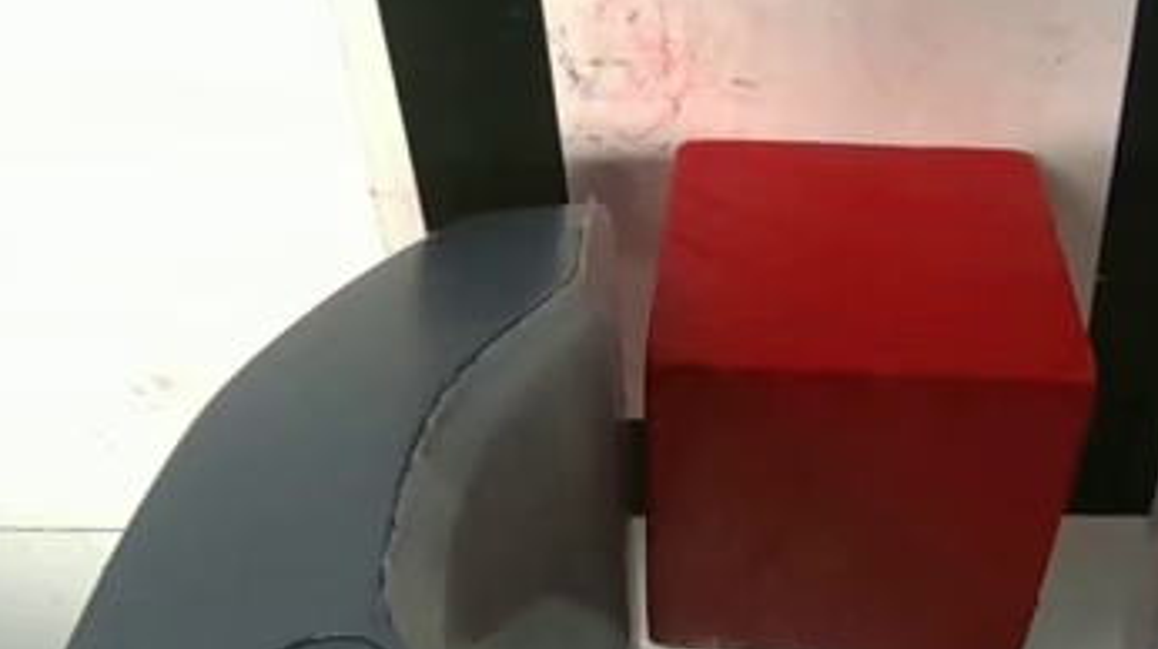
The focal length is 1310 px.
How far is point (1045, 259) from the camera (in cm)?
12.5
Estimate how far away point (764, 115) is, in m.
0.145
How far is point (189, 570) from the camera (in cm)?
8.1
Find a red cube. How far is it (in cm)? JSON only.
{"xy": [868, 373], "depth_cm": 11.4}
